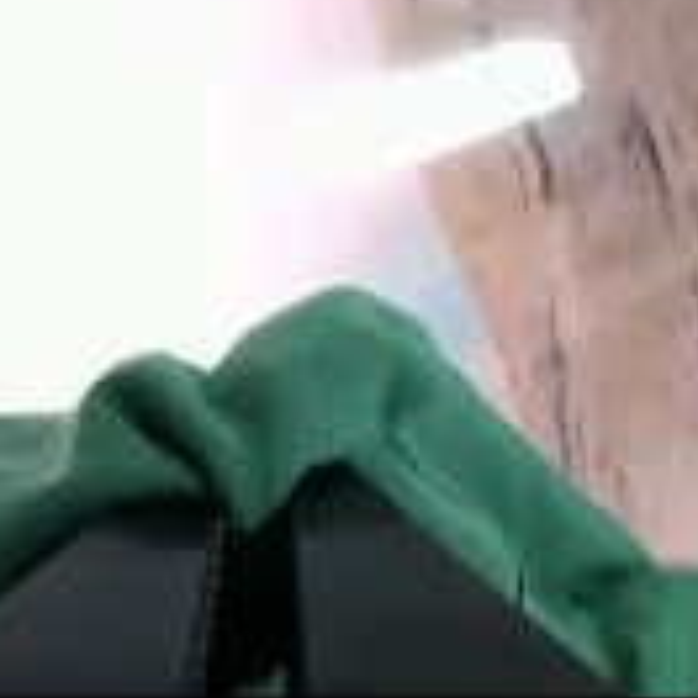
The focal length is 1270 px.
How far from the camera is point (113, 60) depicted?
0.39m

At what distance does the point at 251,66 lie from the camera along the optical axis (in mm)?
426

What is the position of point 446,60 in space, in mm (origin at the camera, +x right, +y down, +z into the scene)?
(39, -115, 504)

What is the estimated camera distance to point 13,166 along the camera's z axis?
0.35 metres

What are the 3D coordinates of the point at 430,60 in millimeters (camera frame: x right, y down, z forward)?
(32, -113, 497)

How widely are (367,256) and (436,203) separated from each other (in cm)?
4.9

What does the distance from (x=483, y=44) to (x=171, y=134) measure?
0.18 metres

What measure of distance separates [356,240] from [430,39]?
4.04 inches

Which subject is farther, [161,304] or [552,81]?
[552,81]

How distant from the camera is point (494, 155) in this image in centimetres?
51.6

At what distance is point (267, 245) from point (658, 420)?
22.0 centimetres

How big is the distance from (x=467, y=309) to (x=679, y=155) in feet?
0.62

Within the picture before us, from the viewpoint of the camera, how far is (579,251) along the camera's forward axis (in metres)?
0.55

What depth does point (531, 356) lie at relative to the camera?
0.51 m

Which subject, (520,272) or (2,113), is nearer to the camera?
(2,113)

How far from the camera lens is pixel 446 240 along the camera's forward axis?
0.48 m

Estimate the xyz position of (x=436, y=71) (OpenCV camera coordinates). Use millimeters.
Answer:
(34, -109, 498)

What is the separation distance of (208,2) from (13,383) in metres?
0.15

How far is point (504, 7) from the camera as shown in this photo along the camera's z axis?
1.763 feet

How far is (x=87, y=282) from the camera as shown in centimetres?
36.3
